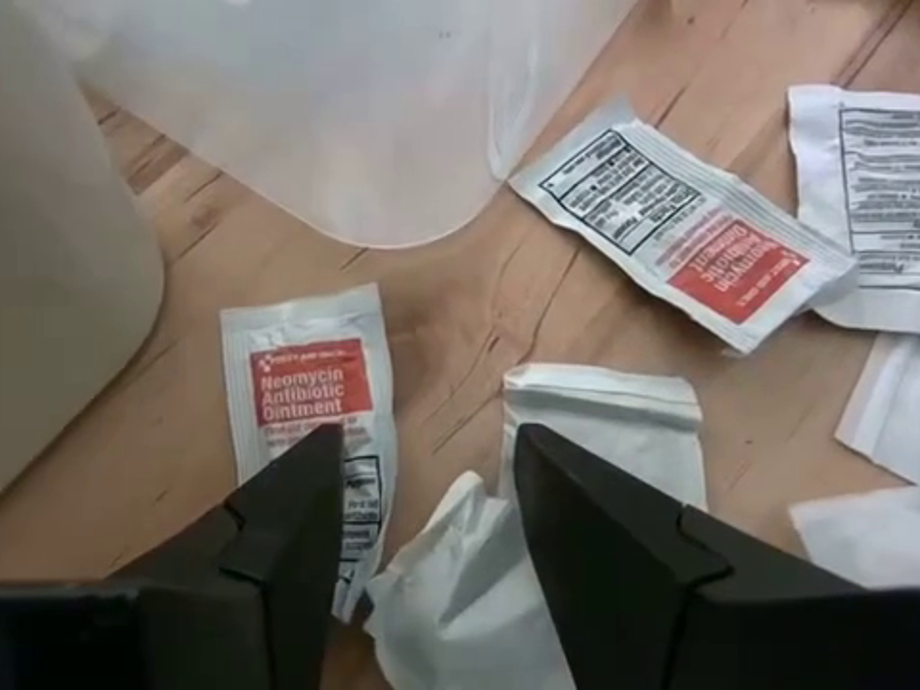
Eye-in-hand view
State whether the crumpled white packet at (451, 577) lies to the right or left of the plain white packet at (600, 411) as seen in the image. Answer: left
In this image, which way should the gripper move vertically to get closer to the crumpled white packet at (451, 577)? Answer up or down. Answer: down
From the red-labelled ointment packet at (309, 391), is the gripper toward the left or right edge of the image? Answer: right
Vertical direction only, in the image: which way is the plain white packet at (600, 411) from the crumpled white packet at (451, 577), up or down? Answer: up
